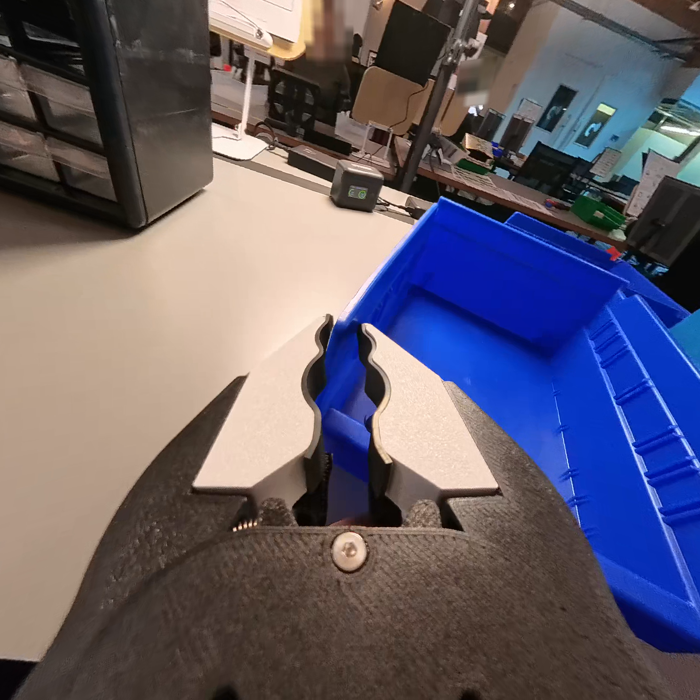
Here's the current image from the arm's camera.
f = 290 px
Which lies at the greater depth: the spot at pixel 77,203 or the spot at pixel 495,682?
the spot at pixel 77,203
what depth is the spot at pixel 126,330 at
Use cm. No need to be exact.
21 centimeters
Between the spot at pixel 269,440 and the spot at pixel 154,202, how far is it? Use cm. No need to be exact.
32 centimeters
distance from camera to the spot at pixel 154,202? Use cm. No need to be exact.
29 centimeters
